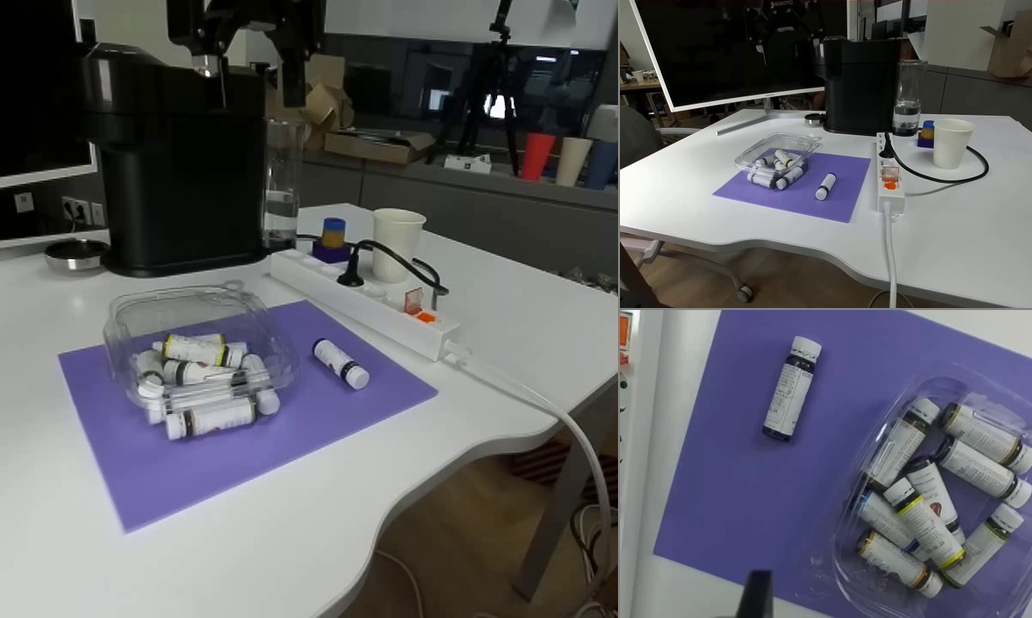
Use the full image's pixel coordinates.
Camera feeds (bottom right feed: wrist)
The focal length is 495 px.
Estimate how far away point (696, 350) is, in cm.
39.7
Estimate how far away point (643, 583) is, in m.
0.45
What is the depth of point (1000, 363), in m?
0.39
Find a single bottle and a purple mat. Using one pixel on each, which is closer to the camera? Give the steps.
Single bottle: pixel (790, 391), depth ≈ 37.8 cm
Purple mat: pixel (724, 491), depth ≈ 42.4 cm
Depths: 37.8 < 42.4
Answer: single bottle
